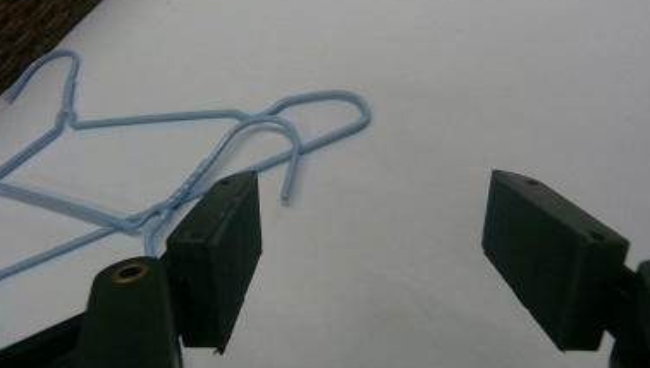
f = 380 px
Q1. Between point (337, 12) and point (349, 110), what's the distance in meters?
A1. 0.092 metres.

Q2. Compared with point (36, 320), is point (525, 241) closer to the camera? (Y/N)
A2. Y.

Q3. Please tell me the depth of point (212, 356) as seen from the camera. Answer in meters.
A3. 0.173 metres.

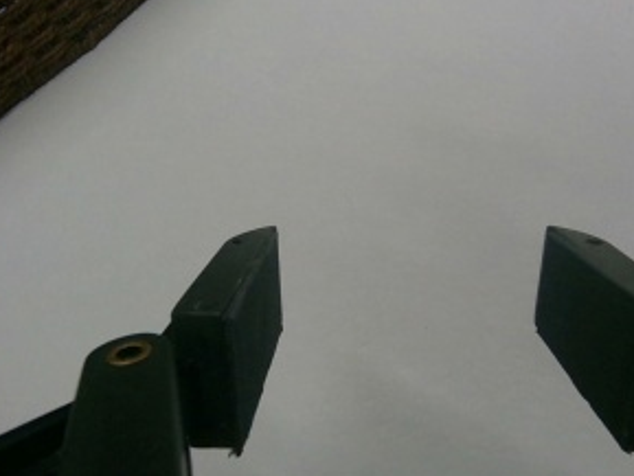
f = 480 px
Q4. Between point (540, 110) and point (299, 303), what's the distance in meters?
A4. 0.153 metres.

Q5. Compared with point (347, 95), is point (540, 110) closer to the camera? (Y/N)
A5. Y.

Q6. Please tell me the depth of point (53, 211) as seen from the camera. Answer in meters.
A6. 0.281 metres.

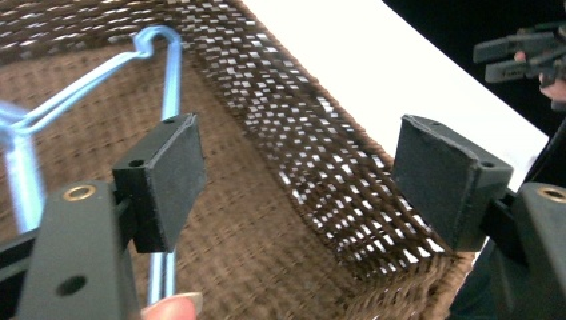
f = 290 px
Q7. Between point (220, 46) and point (90, 115), what's the distance in meters?
A7. 0.138 metres.

Q8. Compared with point (439, 250), is point (90, 115) closer to the camera? (Y/N)
A8. N.

Q9. Please tell me the depth of point (310, 64) as seen from the camera. Answer in meters.
A9. 0.428 metres.

